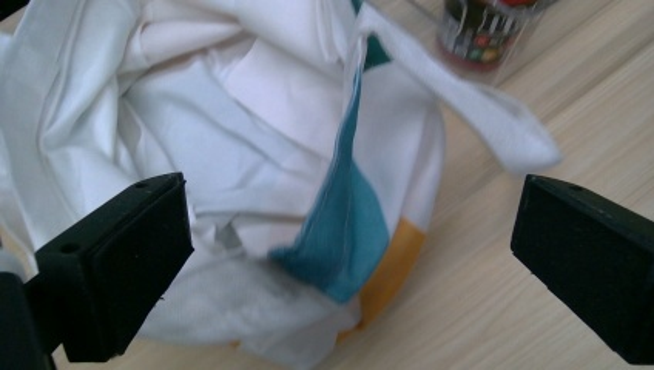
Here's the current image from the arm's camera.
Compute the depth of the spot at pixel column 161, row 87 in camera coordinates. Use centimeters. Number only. 28.6
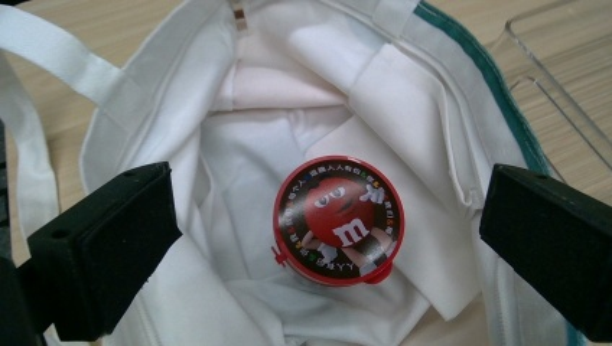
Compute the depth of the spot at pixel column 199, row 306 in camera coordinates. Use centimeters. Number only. 15.7
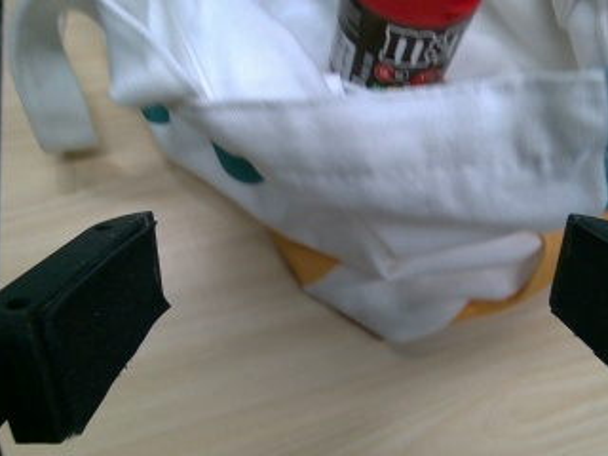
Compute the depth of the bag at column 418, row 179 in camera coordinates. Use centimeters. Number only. 11.8
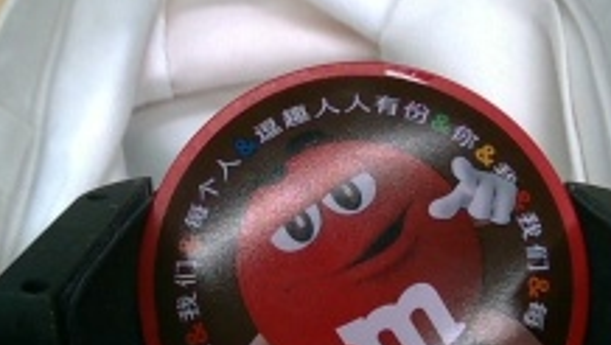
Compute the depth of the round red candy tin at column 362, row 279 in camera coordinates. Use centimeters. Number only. 7.6
